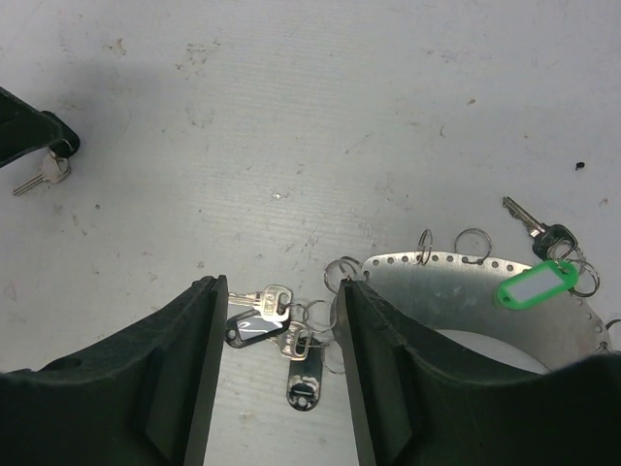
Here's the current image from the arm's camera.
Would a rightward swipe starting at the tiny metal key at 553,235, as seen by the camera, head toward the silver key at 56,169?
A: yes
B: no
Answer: B
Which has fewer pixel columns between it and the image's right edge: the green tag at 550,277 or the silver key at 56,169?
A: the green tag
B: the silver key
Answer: A
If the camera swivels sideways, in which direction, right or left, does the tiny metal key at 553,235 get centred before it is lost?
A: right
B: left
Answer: A
